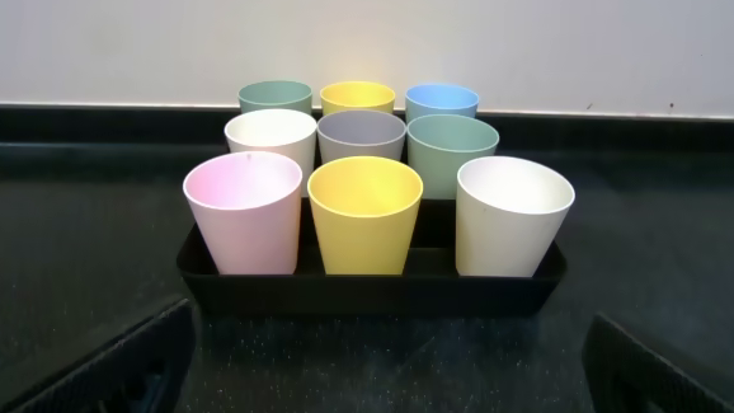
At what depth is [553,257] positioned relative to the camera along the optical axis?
0.944 ft

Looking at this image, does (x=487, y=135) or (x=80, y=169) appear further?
(x=80, y=169)

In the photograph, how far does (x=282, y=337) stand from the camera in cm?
27.5

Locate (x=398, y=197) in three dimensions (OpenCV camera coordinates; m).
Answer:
(0.022, -0.006, 0.294)

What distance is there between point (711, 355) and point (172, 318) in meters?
0.336

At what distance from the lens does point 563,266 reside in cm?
27.5

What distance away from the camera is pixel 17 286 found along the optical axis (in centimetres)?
30.7

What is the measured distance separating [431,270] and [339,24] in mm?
275

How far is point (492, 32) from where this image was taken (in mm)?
438

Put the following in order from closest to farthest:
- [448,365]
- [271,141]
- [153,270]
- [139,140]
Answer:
[448,365] < [153,270] < [271,141] < [139,140]

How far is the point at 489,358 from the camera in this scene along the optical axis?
10.41 inches

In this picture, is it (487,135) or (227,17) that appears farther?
(227,17)

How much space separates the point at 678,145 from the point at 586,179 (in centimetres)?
16.5

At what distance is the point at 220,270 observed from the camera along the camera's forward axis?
28.4cm

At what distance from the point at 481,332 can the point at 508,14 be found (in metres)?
0.330

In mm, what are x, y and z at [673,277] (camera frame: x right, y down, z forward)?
(249, 58, 331)

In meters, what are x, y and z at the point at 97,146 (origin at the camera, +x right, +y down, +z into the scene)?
(-0.327, -0.072, 0.495)

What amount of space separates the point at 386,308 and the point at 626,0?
41.0 centimetres

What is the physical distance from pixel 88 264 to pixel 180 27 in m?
0.260

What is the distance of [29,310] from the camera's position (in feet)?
0.946

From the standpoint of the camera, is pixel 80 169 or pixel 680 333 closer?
pixel 680 333

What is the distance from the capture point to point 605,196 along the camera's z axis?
0.426m

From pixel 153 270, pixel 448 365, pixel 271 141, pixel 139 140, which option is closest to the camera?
pixel 448 365
